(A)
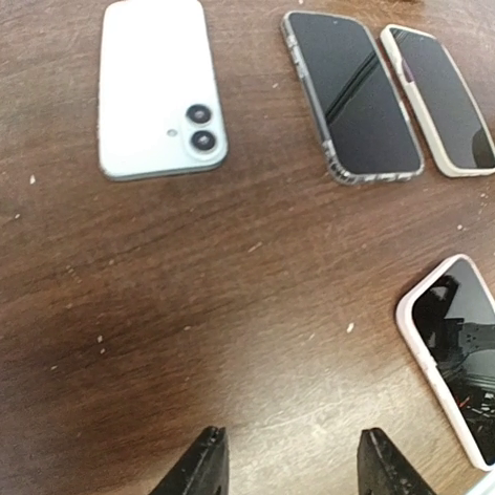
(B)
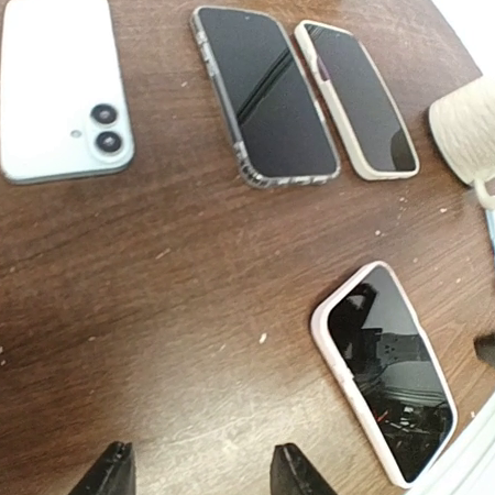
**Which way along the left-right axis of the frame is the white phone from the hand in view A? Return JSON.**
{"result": "right"}

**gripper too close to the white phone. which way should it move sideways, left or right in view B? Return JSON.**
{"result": "left"}

